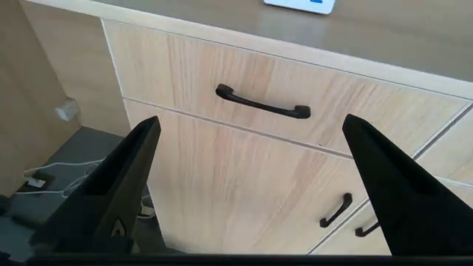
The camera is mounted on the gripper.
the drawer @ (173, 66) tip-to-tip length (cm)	46.3
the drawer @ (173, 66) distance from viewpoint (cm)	33.1
